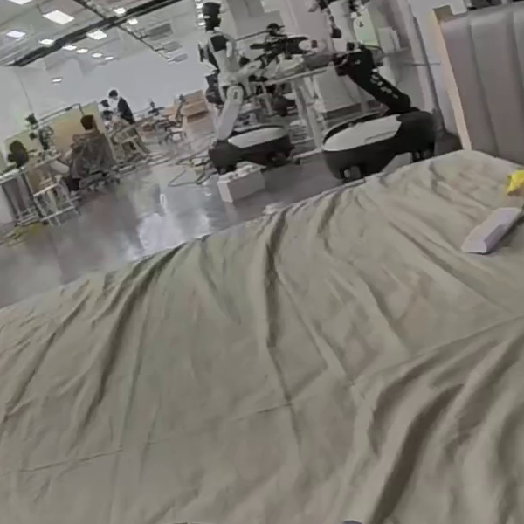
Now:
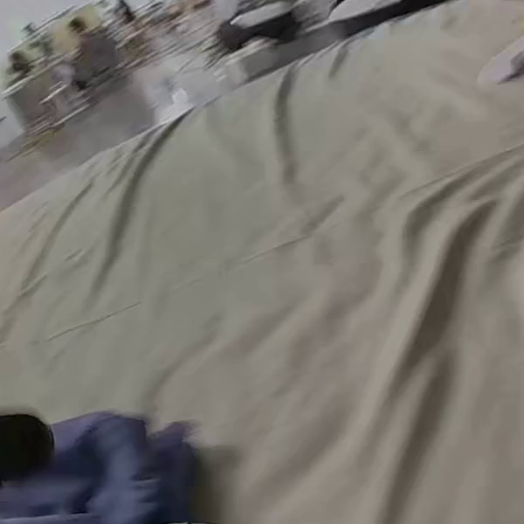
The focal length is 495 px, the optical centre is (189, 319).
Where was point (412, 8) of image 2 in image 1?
[401, 149]
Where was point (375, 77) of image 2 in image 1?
[360, 239]
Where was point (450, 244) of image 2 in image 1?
[413, 428]
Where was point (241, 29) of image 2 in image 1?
[234, 149]
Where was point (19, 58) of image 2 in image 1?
[18, 147]
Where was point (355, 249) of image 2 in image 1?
[328, 423]
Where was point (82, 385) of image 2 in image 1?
[67, 523]
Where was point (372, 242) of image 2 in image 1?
[344, 418]
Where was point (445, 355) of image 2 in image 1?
out of view
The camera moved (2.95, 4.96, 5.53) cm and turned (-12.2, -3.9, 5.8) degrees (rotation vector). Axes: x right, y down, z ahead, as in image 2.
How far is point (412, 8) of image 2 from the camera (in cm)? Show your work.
Match in image 1: (401, 149)
Lens distortion: too large to triangulate
Depth ≈ 220.3 cm
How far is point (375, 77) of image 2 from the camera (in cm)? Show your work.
Match in image 1: (360, 239)
Lens distortion: too large to triangulate
Depth ≈ 74.2 cm
